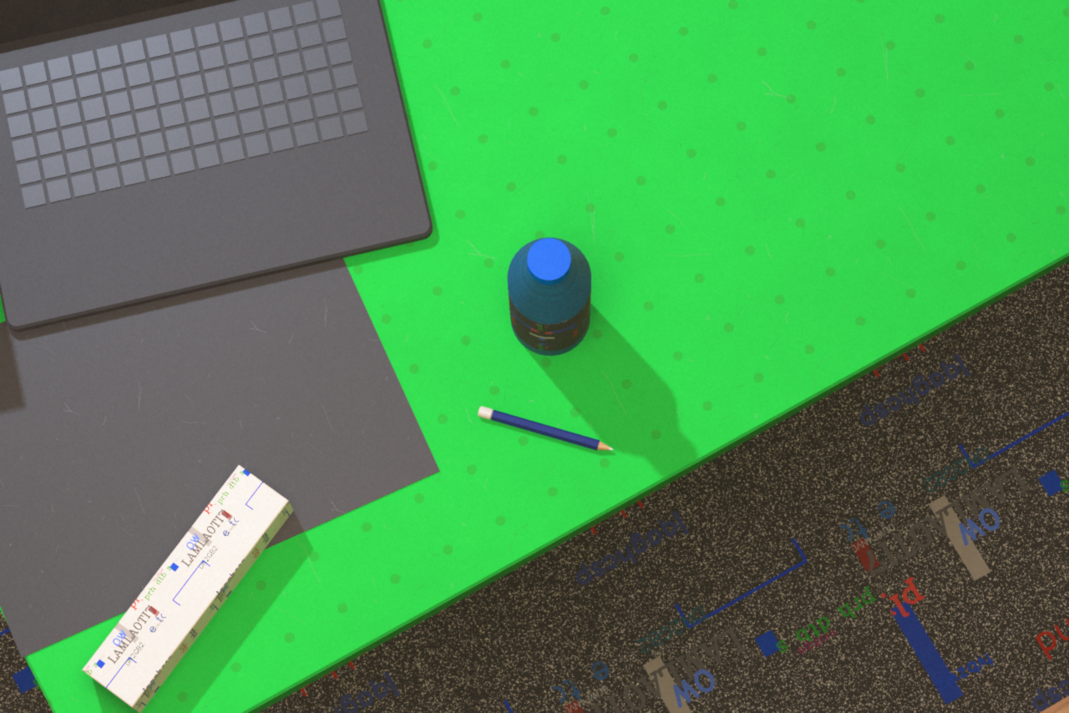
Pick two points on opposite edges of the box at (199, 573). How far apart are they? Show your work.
Physical span: about 18.2 cm
Edges: (111, 691), (266, 486)
Span in the image = sqrt((266 - 111)^2 + (691 - 486)^2) = 257 px
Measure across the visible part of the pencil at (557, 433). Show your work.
Physical span: about 10.3 cm
Edges: (478, 410), (612, 449)
Span in the image = sqrt((612 - 478)^2 + (449 - 410)^2) = 140 px
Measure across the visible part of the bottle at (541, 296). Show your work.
Physical span: about 5.8 cm
Edges: (509, 296), (590, 296)
Span in the image = 590 - 509 = 81 px
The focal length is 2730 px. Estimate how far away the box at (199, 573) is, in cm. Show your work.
Distance = focal length * physical span / span in the image = 2730 * 18.2 / 257 = 193.3 cm
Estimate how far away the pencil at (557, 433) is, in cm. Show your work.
Distance = focal length * physical span / span in the image = 2730 * 10.3 / 140 = 200.9 cm
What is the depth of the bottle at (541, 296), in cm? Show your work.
Distance = focal length * physical span / span in the image = 2730 * 5.8 / 81 = 195.5 cm
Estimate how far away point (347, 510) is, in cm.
200.0
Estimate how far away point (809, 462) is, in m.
2.831
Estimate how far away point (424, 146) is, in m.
2.067
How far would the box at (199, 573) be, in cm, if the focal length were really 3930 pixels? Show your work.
Distance = focal length * physical span / span in the image = 3930 * 18.2 / 257 = 278.3 cm
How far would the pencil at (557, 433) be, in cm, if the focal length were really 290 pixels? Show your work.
Distance = focal length * physical span / span in the image = 290 * 10.3 / 140 = 21.3 cm
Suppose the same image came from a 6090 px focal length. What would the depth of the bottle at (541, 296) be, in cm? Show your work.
Distance = focal length * physical span / span in the image = 6090 * 5.8 / 81 = 436.1 cm
